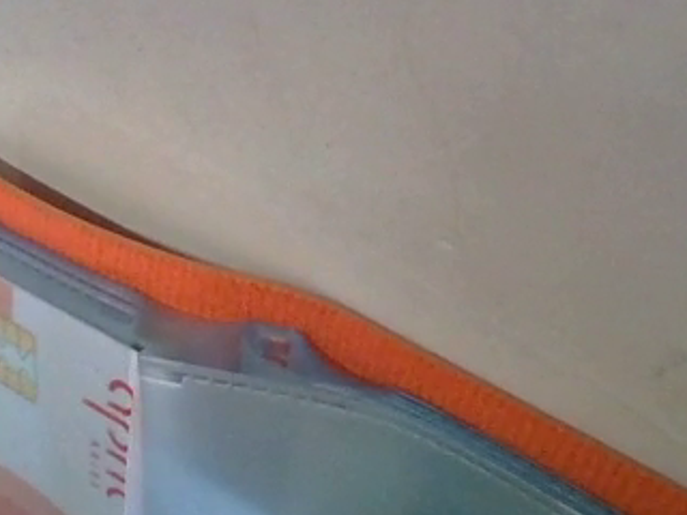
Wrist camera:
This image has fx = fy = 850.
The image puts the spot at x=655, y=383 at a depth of 7.1 cm.
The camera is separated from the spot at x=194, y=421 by 9.7 cm.
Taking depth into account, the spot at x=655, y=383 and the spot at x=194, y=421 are 5.2 cm apart.
